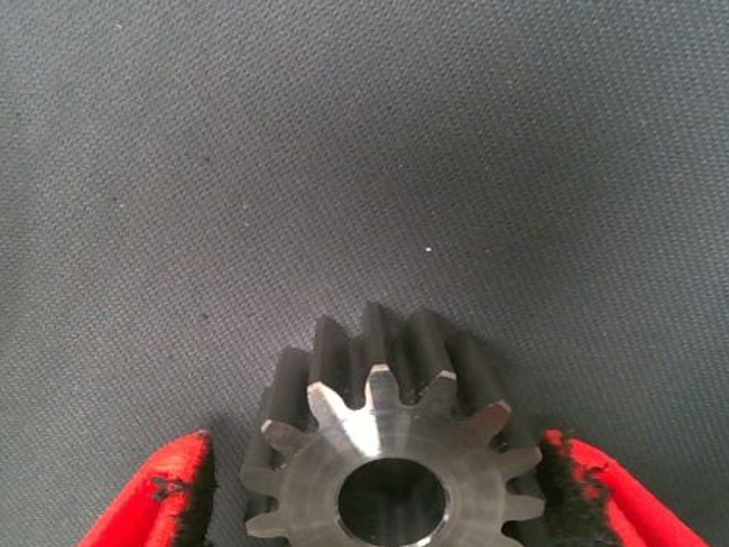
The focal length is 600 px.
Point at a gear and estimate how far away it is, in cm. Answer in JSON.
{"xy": [362, 491], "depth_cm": 9.2}
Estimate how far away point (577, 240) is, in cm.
9.3
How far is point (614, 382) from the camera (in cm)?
10.0
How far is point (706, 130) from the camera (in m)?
0.09
